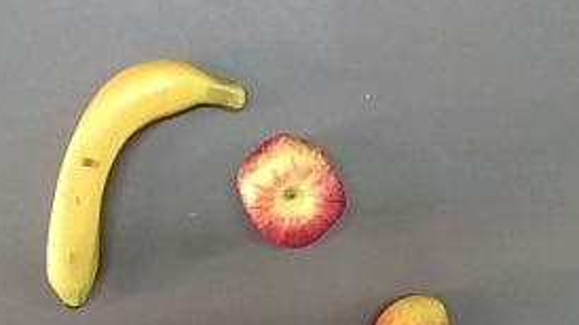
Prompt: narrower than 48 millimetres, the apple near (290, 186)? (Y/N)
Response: N

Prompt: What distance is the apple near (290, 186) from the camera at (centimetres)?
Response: 51.2 centimetres

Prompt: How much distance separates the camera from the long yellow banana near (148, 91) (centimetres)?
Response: 52.8 centimetres

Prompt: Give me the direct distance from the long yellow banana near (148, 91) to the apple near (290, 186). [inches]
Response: 4.4 inches

